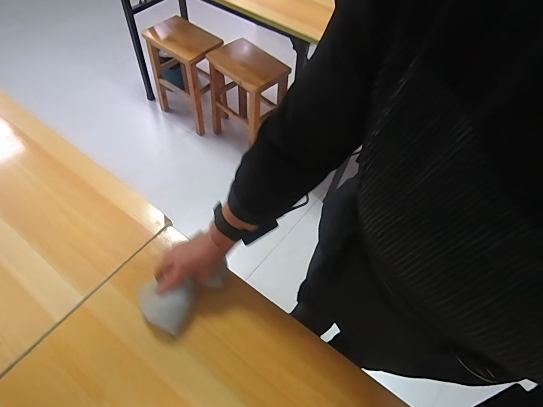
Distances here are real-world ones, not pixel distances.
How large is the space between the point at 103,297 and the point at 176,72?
1.355 metres

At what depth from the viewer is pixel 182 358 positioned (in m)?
0.515

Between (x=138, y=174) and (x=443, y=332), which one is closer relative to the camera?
(x=443, y=332)

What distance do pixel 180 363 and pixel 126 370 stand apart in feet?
0.265

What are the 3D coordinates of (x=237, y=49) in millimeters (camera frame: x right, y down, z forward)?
(-148, -664, 1404)

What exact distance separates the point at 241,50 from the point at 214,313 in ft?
3.917

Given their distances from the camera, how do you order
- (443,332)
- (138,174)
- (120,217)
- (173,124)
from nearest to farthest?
(443,332) → (120,217) → (138,174) → (173,124)

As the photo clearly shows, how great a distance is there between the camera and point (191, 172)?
1525 mm

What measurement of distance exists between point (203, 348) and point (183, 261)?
0.497 feet

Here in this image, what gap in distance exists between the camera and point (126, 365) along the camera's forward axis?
48.9cm

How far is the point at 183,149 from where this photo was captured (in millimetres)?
1566

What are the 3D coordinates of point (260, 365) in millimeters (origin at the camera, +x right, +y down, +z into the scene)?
(-19, 266, 518)

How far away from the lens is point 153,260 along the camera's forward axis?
0.586 m

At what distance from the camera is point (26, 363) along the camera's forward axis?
1.519ft

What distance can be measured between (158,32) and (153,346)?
1416 millimetres

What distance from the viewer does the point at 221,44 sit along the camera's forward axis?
1.406 m

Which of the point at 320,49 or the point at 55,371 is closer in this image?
the point at 320,49

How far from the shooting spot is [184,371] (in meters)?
0.505

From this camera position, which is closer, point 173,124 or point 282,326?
point 282,326

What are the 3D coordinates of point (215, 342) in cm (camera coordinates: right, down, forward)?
(-9.5, 23.3, 52.7)

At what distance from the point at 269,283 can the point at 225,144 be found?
0.777m

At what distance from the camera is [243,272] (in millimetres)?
1277

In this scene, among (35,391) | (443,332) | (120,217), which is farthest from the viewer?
(120,217)
